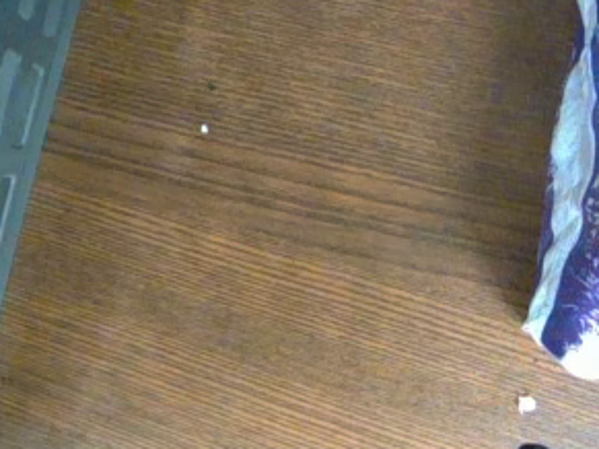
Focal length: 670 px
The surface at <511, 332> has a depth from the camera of 25 cm.
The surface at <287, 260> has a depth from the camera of 26 cm.
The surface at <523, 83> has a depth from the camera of 25 cm.
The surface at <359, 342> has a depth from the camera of 26 cm.
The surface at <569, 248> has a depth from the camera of 22 cm.
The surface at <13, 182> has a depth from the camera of 23 cm.
